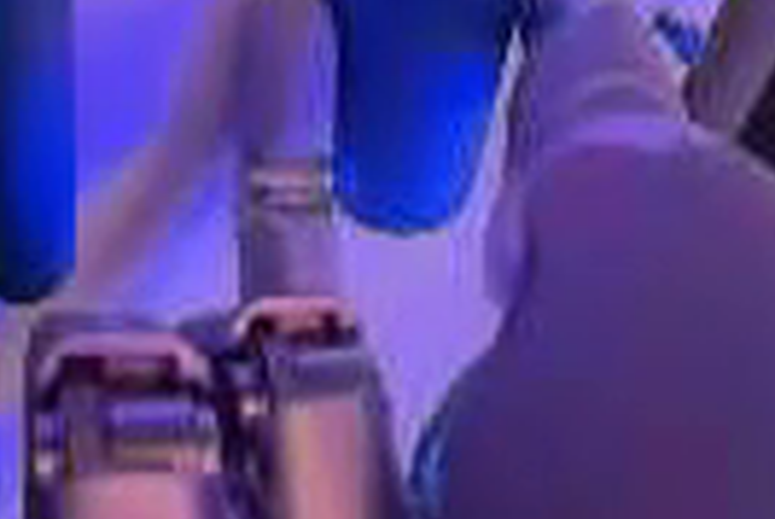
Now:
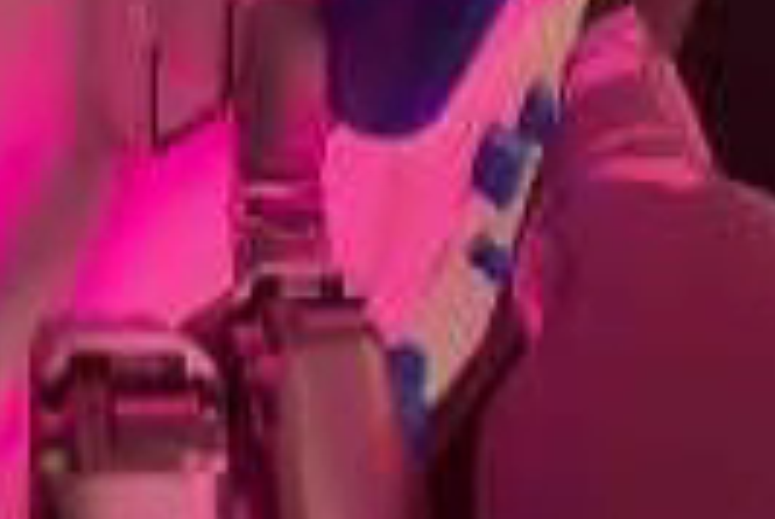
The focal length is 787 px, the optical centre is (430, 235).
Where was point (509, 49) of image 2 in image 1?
hidden
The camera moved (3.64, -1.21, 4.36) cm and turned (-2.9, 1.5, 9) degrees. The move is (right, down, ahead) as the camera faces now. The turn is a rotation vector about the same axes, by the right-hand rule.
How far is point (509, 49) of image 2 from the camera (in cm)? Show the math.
Match in image 1: hidden, so can't triangulate
Estimated depth ≈ 27.8 cm
